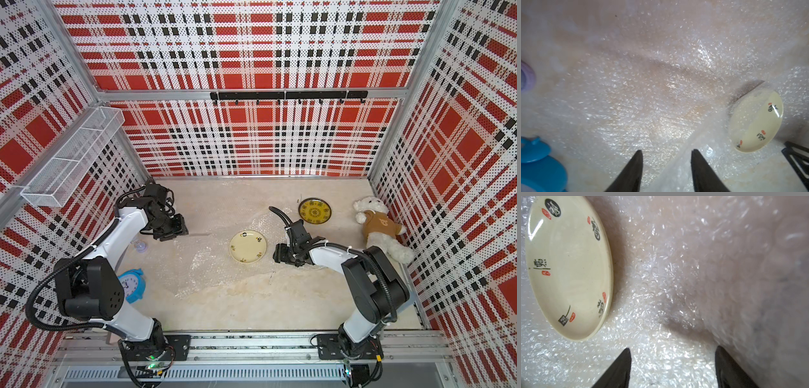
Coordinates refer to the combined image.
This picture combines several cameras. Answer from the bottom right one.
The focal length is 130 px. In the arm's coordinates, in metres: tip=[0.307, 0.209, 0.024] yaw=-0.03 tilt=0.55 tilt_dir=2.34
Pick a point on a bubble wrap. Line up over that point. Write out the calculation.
Bubble wrap: at (675, 289)
Going straight down, the gripper lands at: (680, 345)
Gap right in the image ~ -0.003 m
Gap up in the image ~ 0.044 m
Image right, in the arm's axes = (cos(yaw), sin(yaw)) = (cos(-0.03), sin(-0.03)) = (1.000, -0.030)
Image up, in the arm's axes = (-sin(yaw), cos(yaw)) = (0.030, 1.000)
Move = gap right * image right + gap up * image up = -0.003 * (1.000, -0.030) + 0.044 * (0.030, 1.000) = (-0.002, 0.044) m
Target = tip + move = (0.307, 0.209) + (-0.002, 0.044) = (0.305, 0.253) m
Length of the move = sqrt((-0.002)**2 + 0.044**2) = 0.044 m
Lined up before the move (within 0.02 m)? 0.044 >= 0.02, so no
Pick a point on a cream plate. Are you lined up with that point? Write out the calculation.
Cream plate: at (567, 263)
Going straight down, the gripper lands at: (680, 345)
Gap right in the image ~ -0.145 m
Gap up in the image ~ 0.067 m
Image right, in the arm's axes = (cos(yaw), sin(yaw)) = (cos(-0.03), sin(-0.03)) = (1.000, -0.030)
Image up, in the arm's axes = (-sin(yaw), cos(yaw)) = (0.030, 1.000)
Move = gap right * image right + gap up * image up = -0.145 * (1.000, -0.030) + 0.067 * (0.030, 1.000) = (-0.143, 0.071) m
Target = tip + move = (0.307, 0.209) + (-0.143, 0.071) = (0.164, 0.280) m
Length of the move = sqrt((-0.143)**2 + 0.071**2) = 0.160 m
Lined up (within 0.02 m)? 0.160 >= 0.02, so no
